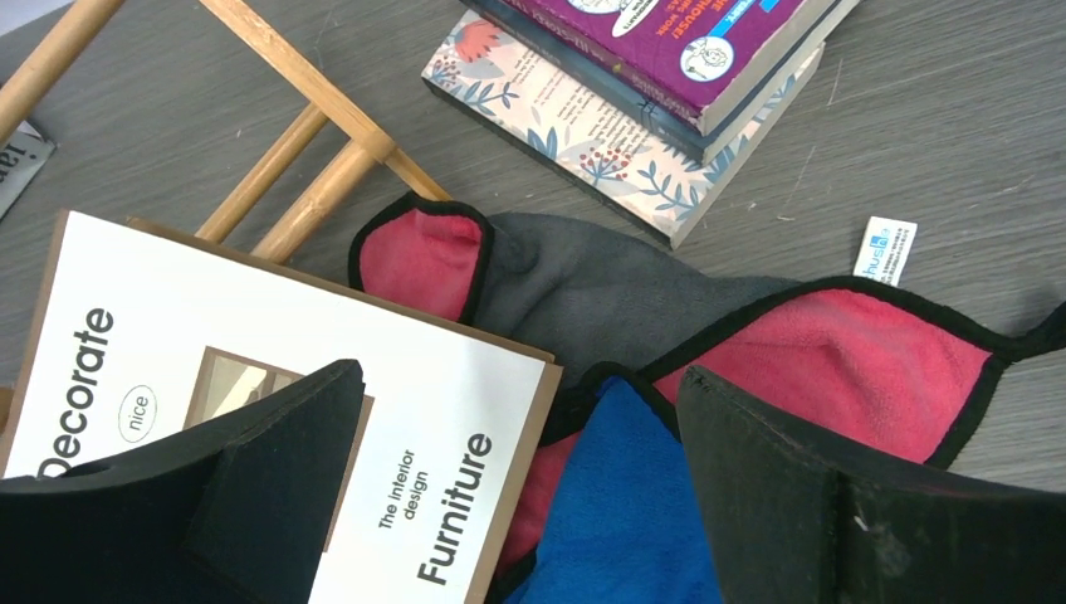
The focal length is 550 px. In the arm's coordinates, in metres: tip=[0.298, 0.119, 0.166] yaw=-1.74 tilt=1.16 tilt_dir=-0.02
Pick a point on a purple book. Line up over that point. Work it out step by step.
Purple book: pixel (694, 50)
Where the gripper would land: (596, 408)
Error right in the picture ≈ 0.057 m
Error up in the picture ≈ 0.157 m
Picture right, in the arm's axes = (cos(yaw), sin(yaw)) = (cos(-1.74), sin(-1.74)) = (-0.168, -0.986)
Picture up, in the arm's axes = (-sin(yaw), cos(yaw)) = (0.986, -0.168)
Move = error right × picture right + error up × picture up = 0.057 × (-0.168, -0.986) + 0.157 × (0.986, -0.168) = (0.145, -0.083) m
Goal = tip + move = (0.298, 0.119) + (0.145, -0.083) = (0.443, 0.036) m
Distance to move = √(0.145² + (-0.083)²) = 0.167 m
Lined up before moving (within 0.02 m)? 0.167 ≥ 0.02, so no
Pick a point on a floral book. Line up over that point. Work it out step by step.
Floral book: pixel (487, 74)
Where the gripper would land: (596, 408)
Error right in the picture ≈ -0.062 m
Error up in the picture ≈ 0.202 m
Picture right, in the arm's axes = (cos(yaw), sin(yaw)) = (cos(-1.74), sin(-1.74)) = (-0.168, -0.986)
Picture up, in the arm's axes = (-sin(yaw), cos(yaw)) = (0.986, -0.168)
Move = error right × picture right + error up × picture up = -0.062 × (-0.168, -0.986) + 0.202 × (0.986, -0.168) = (0.210, 0.027) m
Goal = tip + move = (0.298, 0.119) + (0.210, 0.027) = (0.508, 0.146) m
Distance to move = √(0.210² + 0.027²) = 0.212 m
Lined up before moving (within 0.02 m)? 0.212 ≥ 0.02, so no
